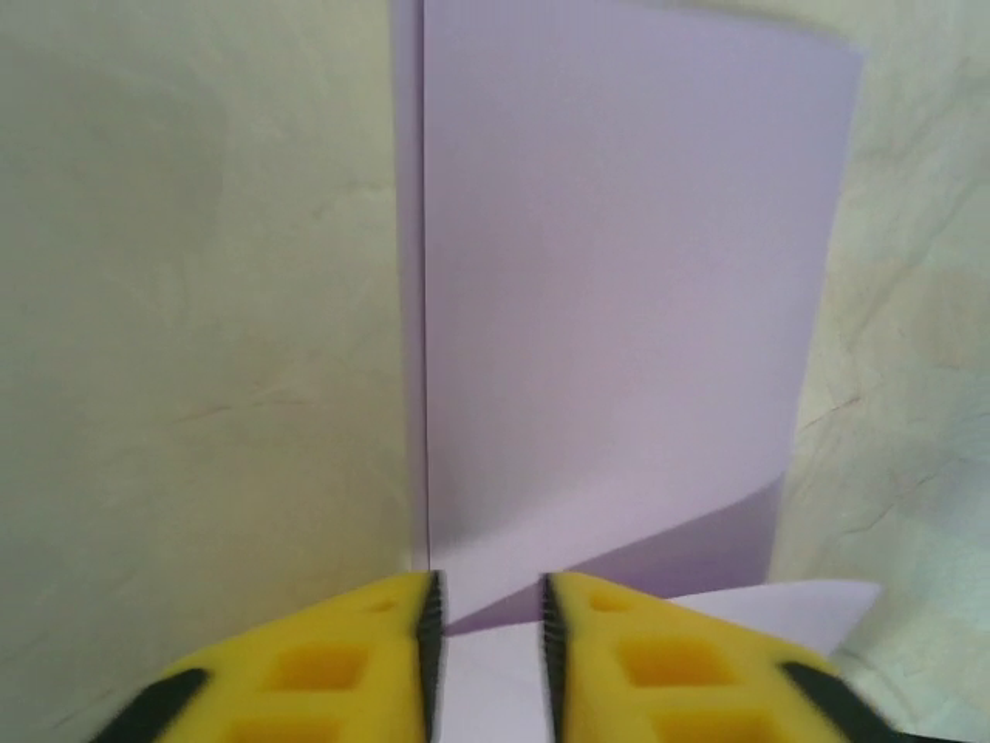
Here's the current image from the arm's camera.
The paper @ (492, 703) sits four centimetres from the gripper's fingertips.
